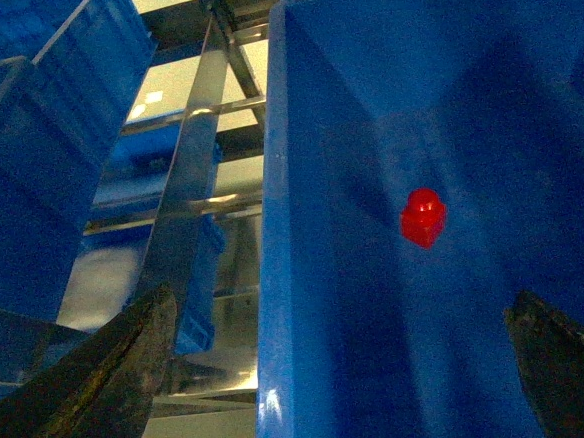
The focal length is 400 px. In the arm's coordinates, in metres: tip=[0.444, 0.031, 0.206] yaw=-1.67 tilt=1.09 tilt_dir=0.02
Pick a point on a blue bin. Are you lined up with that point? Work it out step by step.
Blue bin: at (278, 257)
Spot straight below the gripper: (394, 402)
Offset right in the picture ~ -0.050 m
Offset up in the picture ~ 0.059 m
Picture right, in the arm's axes = (cos(yaw), sin(yaw)) = (cos(-1.67), sin(-1.67)) = (-0.099, -0.995)
Picture up, in the arm's axes = (-sin(yaw), cos(yaw)) = (0.995, -0.099)
Move = offset right * picture right + offset up * picture up = -0.050 * (-0.099, -0.995) + 0.059 * (0.995, -0.099) = (0.064, 0.044) m
Target = tip + move = (0.444, 0.031) + (0.064, 0.044) = (0.508, 0.075) m
Length of the move = sqrt(0.064**2 + 0.044**2) = 0.078 m
Lined up (within 0.02 m)? 0.078 >= 0.02, so no
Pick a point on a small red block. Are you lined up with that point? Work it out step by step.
Small red block: at (422, 216)
Spot straight below the gripper: (394, 402)
Offset right in the picture ~ 0.040 m
Offset up in the picture ~ 0.151 m
Picture right, in the arm's axes = (cos(yaw), sin(yaw)) = (cos(-1.67), sin(-1.67)) = (-0.099, -0.995)
Picture up, in the arm's axes = (-sin(yaw), cos(yaw)) = (0.995, -0.099)
Move = offset right * picture right + offset up * picture up = 0.040 * (-0.099, -0.995) + 0.151 * (0.995, -0.099) = (0.146, -0.055) m
Target = tip + move = (0.444, 0.031) + (0.146, -0.055) = (0.590, -0.024) m
Length of the move = sqrt(0.146**2 + (-0.055)**2) = 0.156 m
Lined up (within 0.02 m)? 0.156 >= 0.02, so no
